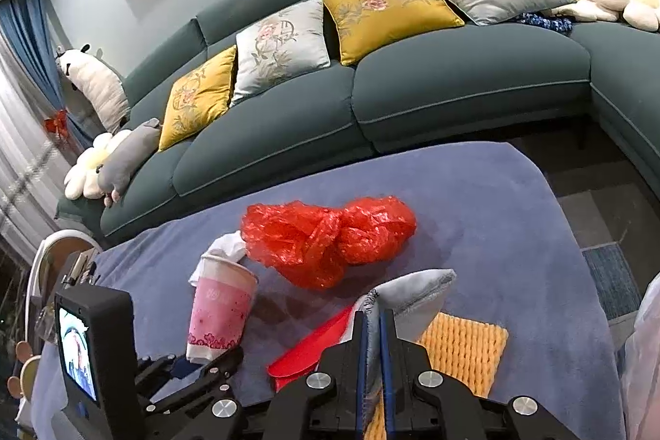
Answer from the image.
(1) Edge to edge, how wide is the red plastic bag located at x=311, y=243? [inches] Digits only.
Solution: 2.7
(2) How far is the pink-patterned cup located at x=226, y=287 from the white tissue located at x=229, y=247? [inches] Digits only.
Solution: 4.9
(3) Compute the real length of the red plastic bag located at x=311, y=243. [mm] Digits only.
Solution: 138
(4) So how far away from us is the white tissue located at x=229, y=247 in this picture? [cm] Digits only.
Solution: 33.7
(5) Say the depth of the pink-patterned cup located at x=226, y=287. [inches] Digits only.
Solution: 9.0
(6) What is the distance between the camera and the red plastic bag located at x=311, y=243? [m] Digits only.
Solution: 0.236
